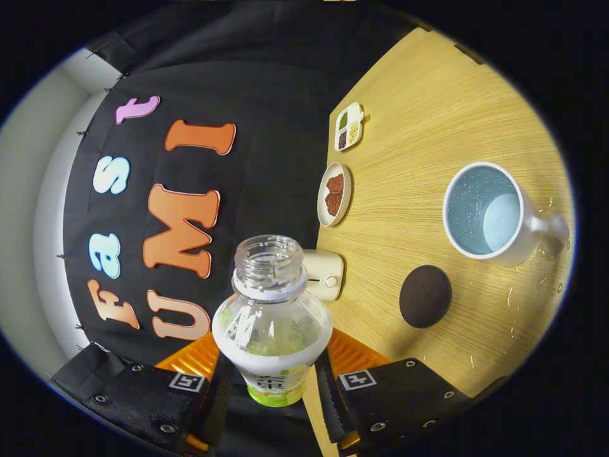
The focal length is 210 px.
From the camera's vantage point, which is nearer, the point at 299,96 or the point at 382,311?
the point at 382,311

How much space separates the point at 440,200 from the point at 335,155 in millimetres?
450

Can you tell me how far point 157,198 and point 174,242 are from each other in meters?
0.189

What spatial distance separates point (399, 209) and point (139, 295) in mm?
879

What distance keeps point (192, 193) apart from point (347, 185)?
494mm

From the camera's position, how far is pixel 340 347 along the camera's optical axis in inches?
3.97

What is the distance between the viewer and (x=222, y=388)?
0.208 feet

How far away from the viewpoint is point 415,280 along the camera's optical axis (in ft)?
0.768

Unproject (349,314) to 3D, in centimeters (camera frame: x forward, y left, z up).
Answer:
(35.6, -9.0, -18.3)

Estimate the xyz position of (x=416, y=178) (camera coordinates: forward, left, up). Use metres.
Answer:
(0.272, -0.170, 0.087)

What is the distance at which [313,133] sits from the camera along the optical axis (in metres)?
0.706

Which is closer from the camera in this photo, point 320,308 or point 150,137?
point 320,308

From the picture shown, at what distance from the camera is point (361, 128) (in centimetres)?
44.0

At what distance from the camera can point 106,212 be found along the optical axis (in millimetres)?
528

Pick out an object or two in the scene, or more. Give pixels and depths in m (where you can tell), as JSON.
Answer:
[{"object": "light wooden table", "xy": [433, 127]}, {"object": "knob", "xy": [330, 280], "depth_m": 0.396}, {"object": "divided white tray", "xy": [349, 127], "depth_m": 0.499}, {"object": "green-and-white label", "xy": [272, 363], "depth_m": 0.075}, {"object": "round dark coaster", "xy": [425, 296], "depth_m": 0.209}]

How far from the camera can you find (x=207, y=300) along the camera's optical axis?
2.073 ft

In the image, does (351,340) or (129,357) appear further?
(129,357)

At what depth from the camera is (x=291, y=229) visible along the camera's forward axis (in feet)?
2.260
